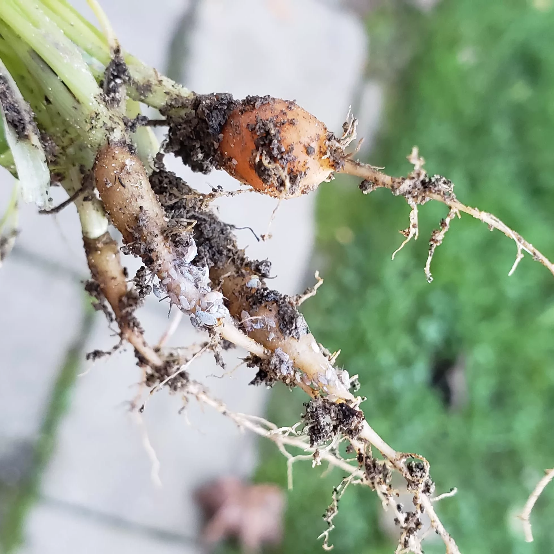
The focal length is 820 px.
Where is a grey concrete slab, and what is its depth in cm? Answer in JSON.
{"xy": [173, 436], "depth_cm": 53.3}
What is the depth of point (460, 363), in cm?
60.5
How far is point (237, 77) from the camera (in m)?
0.548
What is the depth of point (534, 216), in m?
0.651
